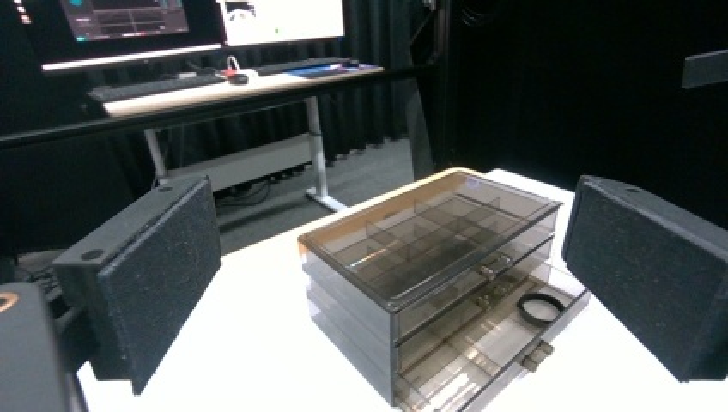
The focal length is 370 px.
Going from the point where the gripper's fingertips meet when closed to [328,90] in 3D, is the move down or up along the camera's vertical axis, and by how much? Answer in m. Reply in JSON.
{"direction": "up", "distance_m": 0.385}

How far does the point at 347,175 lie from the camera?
93.30 inches

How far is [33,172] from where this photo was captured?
147.2 cm

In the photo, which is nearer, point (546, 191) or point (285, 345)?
point (285, 345)

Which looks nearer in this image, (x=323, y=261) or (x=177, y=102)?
(x=323, y=261)

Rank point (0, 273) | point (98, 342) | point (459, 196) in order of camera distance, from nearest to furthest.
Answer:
1. point (98, 342)
2. point (459, 196)
3. point (0, 273)

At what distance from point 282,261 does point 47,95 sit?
1.528 meters

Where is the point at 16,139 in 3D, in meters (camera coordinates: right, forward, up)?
(-0.741, 0.789, 0.142)

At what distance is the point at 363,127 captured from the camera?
2624mm

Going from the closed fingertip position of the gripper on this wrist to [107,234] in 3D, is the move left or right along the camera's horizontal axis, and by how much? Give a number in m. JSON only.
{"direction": "left", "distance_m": 0.056}

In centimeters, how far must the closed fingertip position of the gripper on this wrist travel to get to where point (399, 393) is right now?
23.9

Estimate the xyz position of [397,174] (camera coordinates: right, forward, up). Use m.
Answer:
(0.206, 2.325, 0.201)

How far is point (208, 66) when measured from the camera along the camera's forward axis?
1629mm

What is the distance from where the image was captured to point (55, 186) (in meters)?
1.504

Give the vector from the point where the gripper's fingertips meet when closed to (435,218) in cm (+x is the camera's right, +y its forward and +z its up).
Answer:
(6.5, 28.4, -1.1)

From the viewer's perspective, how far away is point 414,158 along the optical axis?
1.699 meters

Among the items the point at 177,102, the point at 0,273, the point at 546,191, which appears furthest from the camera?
the point at 0,273

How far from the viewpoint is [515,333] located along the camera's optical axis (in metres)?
0.355

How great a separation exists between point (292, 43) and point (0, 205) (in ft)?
4.562

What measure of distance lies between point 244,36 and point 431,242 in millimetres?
1491

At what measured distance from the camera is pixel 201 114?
104.1 cm

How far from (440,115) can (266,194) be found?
116.4 centimetres

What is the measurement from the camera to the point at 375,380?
309mm

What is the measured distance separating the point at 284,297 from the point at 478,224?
9.12 inches

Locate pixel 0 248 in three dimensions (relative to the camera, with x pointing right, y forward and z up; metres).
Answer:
(-1.576, 1.607, -0.180)

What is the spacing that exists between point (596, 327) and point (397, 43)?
2522mm
